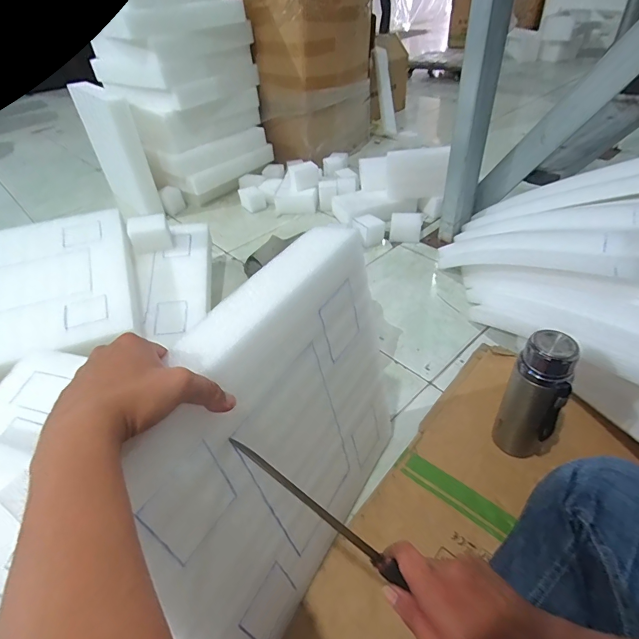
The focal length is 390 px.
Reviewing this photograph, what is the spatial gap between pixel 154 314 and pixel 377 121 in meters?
1.792

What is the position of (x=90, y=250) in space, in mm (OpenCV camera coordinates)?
(-566, -171, 961)

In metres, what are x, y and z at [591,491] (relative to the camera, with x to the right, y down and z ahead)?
(0.324, 0.204, 0.463)

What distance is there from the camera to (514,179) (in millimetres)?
1136

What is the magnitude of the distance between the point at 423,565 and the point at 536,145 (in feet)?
3.562

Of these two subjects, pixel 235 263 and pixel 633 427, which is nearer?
pixel 633 427

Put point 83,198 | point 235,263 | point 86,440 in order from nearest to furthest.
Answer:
point 86,440
point 235,263
point 83,198

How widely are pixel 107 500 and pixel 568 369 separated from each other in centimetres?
59.0

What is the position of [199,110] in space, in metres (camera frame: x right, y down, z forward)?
(-0.445, -0.773, 1.441)

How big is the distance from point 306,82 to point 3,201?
149.9cm

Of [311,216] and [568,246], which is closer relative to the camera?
[568,246]

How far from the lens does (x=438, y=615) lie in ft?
0.989

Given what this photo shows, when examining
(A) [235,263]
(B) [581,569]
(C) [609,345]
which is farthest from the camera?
(A) [235,263]

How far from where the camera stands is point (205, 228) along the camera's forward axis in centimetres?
110.7

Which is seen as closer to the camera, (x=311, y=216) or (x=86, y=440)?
(x=86, y=440)

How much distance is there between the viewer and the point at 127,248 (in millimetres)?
1007

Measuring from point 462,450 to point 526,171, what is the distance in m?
0.837

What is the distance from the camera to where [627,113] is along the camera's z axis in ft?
4.776

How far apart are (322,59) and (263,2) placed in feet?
0.876

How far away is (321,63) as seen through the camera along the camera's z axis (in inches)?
58.18

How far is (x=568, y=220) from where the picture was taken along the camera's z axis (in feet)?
2.385

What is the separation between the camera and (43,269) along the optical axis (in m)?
0.916

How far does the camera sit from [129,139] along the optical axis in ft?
4.419
